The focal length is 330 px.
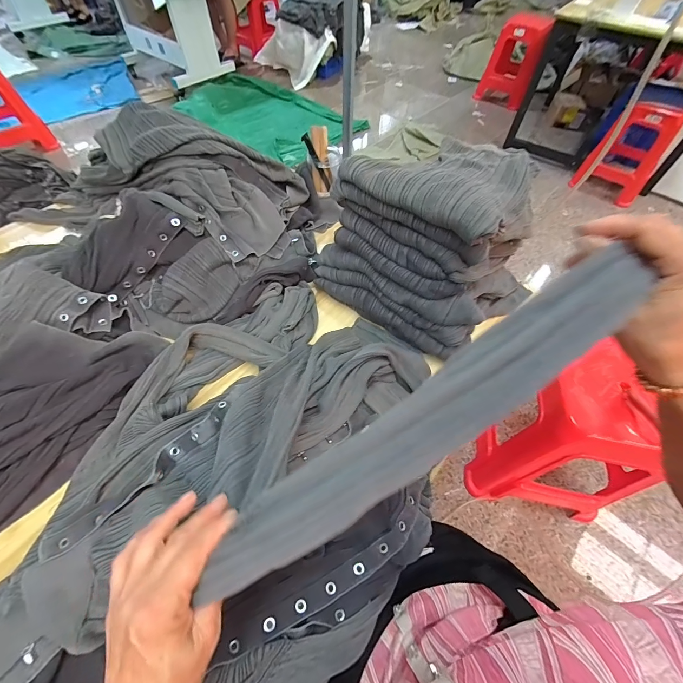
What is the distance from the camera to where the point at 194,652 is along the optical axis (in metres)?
0.217

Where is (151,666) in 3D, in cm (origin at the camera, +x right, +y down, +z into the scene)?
(-11.7, 20.0, 20.1)

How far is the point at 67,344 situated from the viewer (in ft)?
1.538

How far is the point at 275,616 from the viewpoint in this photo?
1.113 ft

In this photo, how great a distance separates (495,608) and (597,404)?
58.4cm

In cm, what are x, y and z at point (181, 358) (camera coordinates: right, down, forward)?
(-24.8, 2.6, 50.6)

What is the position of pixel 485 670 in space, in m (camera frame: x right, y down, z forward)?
(0.110, 0.253, 0.251)

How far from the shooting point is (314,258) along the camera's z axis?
2.136 feet

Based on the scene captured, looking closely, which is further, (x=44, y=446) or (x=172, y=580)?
(x=44, y=446)

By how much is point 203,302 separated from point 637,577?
1407 mm

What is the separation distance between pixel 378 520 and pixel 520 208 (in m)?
0.463

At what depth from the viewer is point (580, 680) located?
8.35 inches

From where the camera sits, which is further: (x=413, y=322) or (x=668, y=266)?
(x=413, y=322)

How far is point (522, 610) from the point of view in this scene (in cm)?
34.0

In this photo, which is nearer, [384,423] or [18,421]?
[384,423]

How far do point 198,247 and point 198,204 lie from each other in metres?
0.078

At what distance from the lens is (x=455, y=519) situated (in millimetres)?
1053

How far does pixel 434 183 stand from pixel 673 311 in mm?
290

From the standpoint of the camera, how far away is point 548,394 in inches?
31.96

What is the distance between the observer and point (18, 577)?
1.132 feet

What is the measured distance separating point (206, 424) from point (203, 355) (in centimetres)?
16.7

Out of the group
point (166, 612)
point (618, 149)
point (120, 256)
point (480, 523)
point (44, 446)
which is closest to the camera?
point (166, 612)

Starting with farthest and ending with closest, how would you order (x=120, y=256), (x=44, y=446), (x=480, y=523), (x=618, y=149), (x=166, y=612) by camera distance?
(x=618, y=149) → (x=480, y=523) → (x=120, y=256) → (x=44, y=446) → (x=166, y=612)
